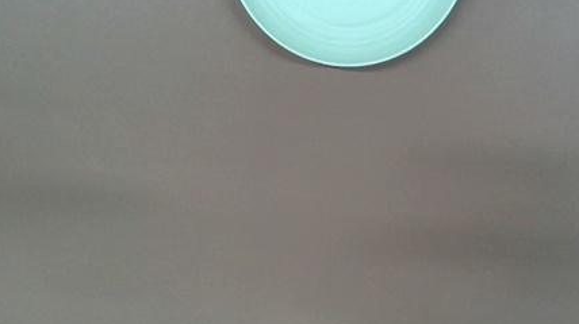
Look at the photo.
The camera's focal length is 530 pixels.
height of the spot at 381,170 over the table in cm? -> 0.0
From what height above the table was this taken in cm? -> 53.4
